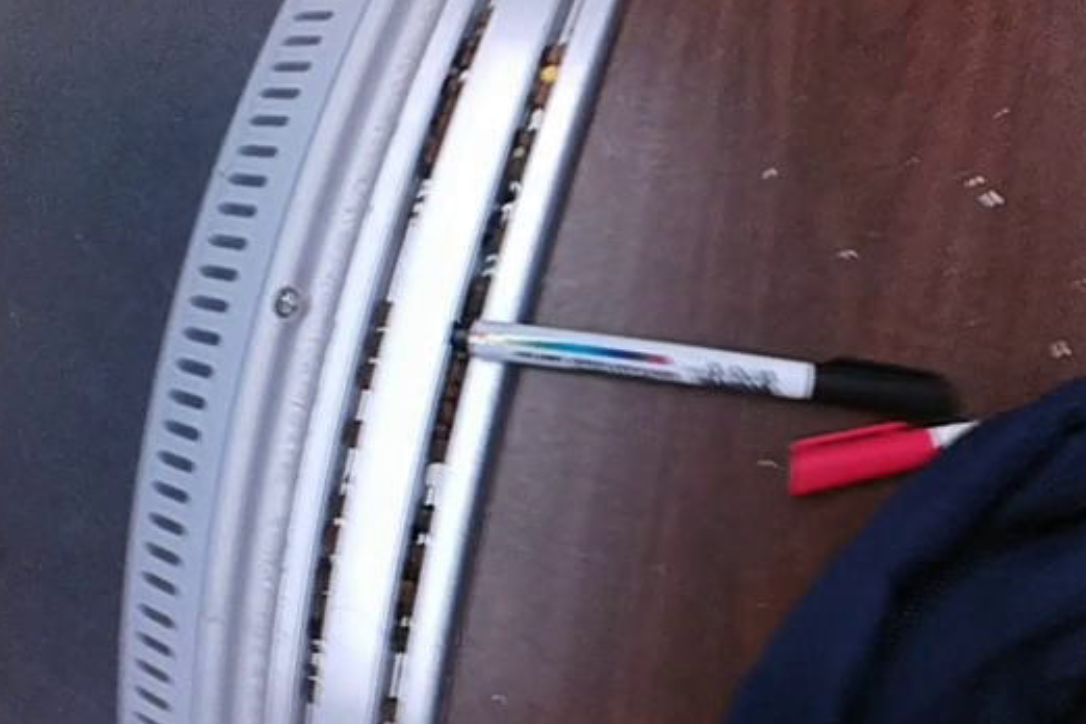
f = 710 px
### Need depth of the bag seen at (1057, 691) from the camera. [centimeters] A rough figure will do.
Depth: 12 cm.

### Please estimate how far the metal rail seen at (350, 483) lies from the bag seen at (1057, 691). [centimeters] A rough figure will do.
Estimated: 20 cm.

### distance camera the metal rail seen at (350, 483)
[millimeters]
That's 203 mm.

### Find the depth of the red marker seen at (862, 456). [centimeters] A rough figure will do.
19 cm.

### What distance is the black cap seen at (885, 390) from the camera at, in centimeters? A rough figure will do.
About 19 cm from the camera.

